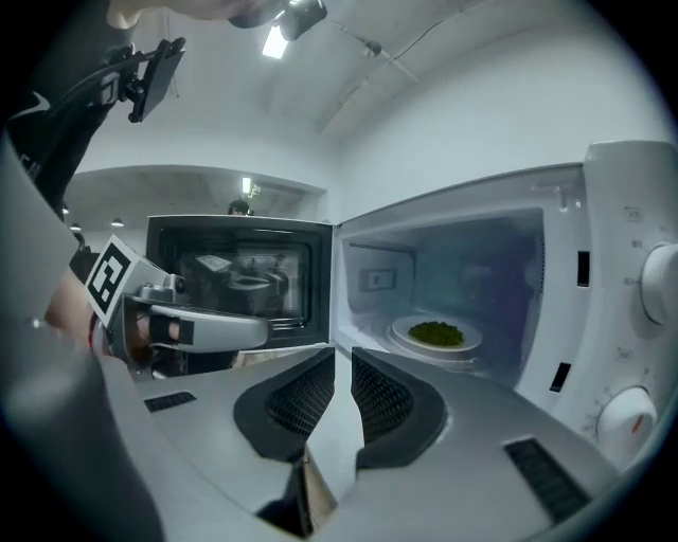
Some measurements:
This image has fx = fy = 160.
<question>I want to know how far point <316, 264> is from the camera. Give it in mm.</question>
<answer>I'd say 294 mm.</answer>
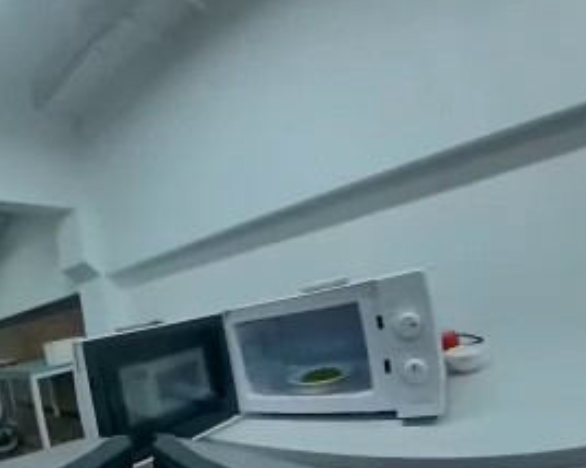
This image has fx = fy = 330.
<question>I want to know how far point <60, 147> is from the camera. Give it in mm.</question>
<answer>I'd say 2413 mm.</answer>
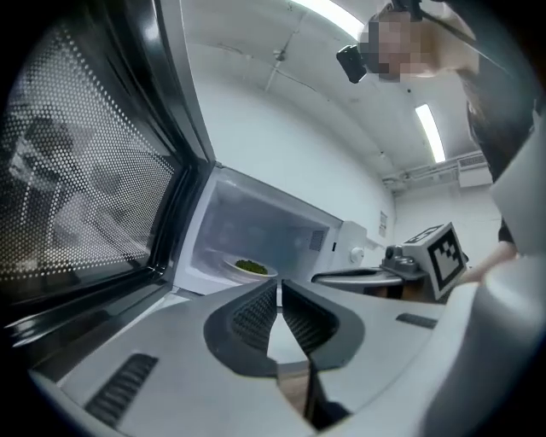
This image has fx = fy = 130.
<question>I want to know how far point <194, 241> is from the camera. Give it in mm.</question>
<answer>I'd say 212 mm.</answer>
